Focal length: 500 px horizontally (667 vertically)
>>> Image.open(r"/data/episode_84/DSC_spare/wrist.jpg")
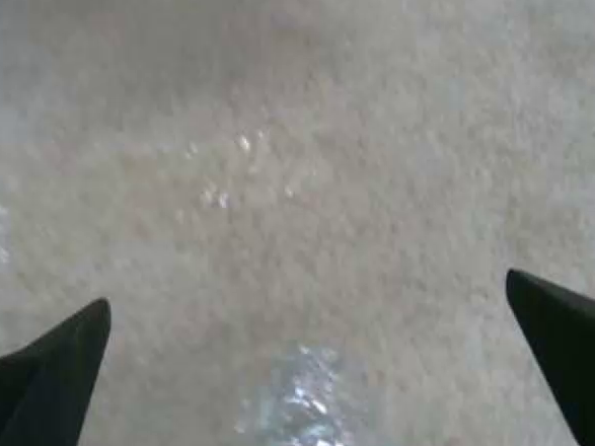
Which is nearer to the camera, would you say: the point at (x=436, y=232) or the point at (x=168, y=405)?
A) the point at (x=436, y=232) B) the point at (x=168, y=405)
B) the point at (x=168, y=405)
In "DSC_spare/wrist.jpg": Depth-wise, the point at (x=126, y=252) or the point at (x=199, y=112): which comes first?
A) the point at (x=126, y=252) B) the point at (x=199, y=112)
A) the point at (x=126, y=252)
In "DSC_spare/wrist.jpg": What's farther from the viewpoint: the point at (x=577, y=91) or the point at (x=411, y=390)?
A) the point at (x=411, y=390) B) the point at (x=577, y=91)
B) the point at (x=577, y=91)
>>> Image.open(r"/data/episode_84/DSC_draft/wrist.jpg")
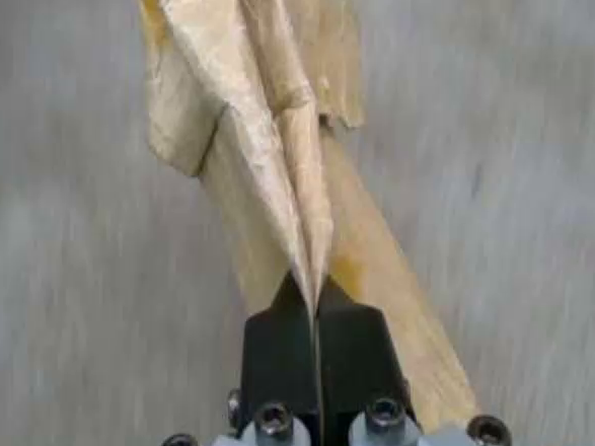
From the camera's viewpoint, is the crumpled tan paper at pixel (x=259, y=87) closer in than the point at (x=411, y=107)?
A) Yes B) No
A) Yes
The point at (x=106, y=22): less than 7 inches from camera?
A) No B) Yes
A) No
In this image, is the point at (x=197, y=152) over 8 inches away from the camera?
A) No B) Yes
A) No
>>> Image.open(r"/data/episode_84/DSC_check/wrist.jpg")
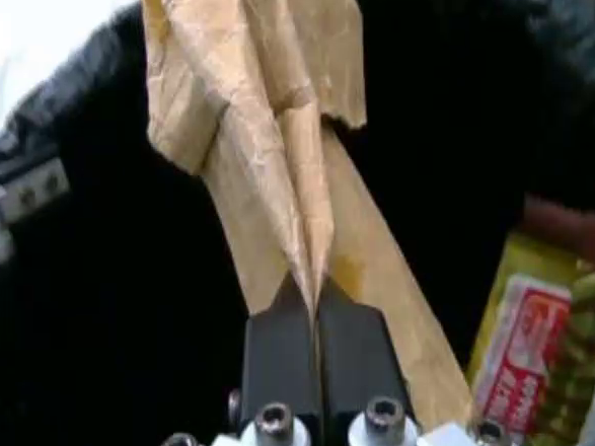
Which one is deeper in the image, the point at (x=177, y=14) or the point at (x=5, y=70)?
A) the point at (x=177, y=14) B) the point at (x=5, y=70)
B) the point at (x=5, y=70)
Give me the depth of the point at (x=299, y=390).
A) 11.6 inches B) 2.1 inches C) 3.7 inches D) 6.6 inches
C) 3.7 inches
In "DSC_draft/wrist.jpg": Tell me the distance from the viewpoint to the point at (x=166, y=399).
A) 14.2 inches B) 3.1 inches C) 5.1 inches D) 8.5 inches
D) 8.5 inches
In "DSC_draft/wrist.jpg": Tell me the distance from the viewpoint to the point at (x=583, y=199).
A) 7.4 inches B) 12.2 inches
B) 12.2 inches
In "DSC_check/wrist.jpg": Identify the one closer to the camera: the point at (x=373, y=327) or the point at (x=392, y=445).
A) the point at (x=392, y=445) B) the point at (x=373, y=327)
A) the point at (x=392, y=445)
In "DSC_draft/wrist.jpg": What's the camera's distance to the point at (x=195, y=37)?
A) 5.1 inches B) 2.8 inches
A) 5.1 inches
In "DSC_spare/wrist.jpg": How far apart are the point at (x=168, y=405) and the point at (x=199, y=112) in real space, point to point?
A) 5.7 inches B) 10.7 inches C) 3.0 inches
A) 5.7 inches
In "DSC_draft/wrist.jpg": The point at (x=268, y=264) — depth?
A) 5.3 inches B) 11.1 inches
A) 5.3 inches
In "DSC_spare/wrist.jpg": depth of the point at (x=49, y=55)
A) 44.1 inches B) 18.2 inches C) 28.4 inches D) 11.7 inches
D) 11.7 inches
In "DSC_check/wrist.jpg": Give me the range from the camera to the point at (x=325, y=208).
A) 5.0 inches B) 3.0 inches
A) 5.0 inches
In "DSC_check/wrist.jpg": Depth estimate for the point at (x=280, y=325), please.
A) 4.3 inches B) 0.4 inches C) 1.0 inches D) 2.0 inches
A) 4.3 inches
